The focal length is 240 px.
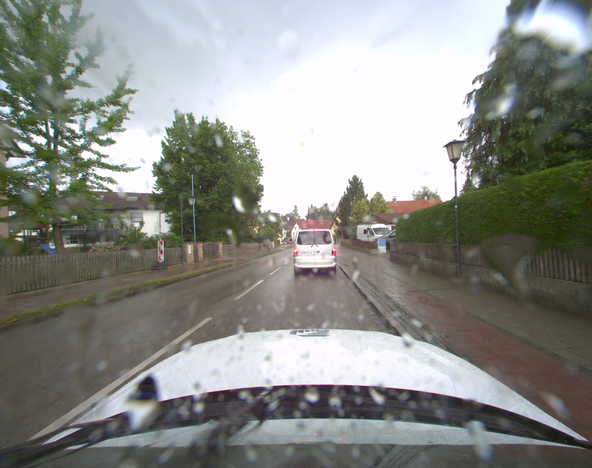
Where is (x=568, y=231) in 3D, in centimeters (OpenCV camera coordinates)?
(471, -5, 396)

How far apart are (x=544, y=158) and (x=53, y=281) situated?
15221mm

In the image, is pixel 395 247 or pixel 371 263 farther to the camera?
pixel 395 247

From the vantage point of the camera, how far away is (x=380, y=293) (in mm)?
6010

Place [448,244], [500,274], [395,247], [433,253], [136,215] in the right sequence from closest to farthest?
[500,274] → [448,244] → [433,253] → [395,247] → [136,215]

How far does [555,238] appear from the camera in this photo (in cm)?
422

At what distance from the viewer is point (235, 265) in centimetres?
1516

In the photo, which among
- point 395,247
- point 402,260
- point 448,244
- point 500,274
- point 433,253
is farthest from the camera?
point 395,247

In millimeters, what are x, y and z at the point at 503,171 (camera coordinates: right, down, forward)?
(6771, -1998, 7595)

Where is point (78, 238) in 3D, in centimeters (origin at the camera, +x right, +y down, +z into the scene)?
(-3154, 72, 3657)

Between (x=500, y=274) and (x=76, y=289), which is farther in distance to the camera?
(x=76, y=289)

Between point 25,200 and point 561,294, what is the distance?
1392 centimetres

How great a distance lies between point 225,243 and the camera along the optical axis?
23792 mm

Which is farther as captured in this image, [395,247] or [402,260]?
[395,247]

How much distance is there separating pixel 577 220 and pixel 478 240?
258 cm

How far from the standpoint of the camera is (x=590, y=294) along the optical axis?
3685 mm

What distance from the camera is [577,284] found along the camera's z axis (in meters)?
3.86

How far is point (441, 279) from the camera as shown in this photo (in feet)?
23.5

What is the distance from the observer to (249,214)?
89.2ft

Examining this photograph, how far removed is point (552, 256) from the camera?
432 cm

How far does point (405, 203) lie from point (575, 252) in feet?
137

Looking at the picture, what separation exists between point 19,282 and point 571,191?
12.9m

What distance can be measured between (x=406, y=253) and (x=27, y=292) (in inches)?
550
